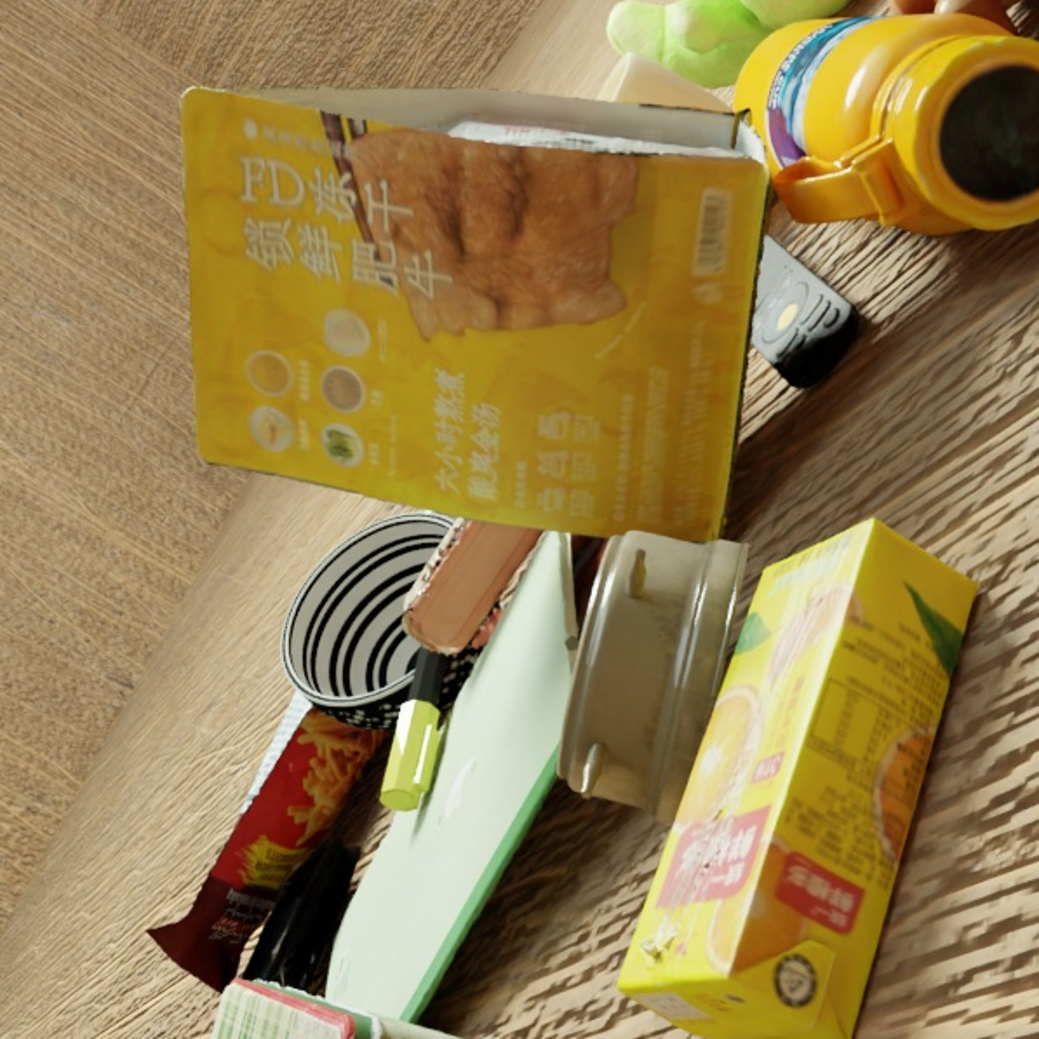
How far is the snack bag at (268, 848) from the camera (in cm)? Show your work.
Edge pixels: (338, 722), (182, 970)
True span ≈ 16.7 cm
Span in the image = sqrt((338 - 182)^2 + (970 - 722)^2) = 293 px
Focal length ≈ 1600 px
Distance from the camera = focal length * true span / span in the image = 1600 * 16.7 / 293 = 91.2 cm
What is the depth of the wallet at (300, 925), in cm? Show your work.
Edge pixels: (335, 838), (279, 985)
True span ≈ 8.1 cm
Span in the image = sqrt((335 - 279)^2 + (985 - 838)^2) = 157 px
Distance from the camera = focal length * true span / span in the image = 1600 * 8.1 / 157 = 82.5 cm
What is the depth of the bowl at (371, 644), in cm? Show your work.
Edge pixels: (385, 518), (385, 729)
True span ≈ 11.3 cm
Span in the image = 729 - 518 = 211 px
Distance from the camera = focal length * true span / span in the image = 1600 * 11.3 / 211 = 85.7 cm
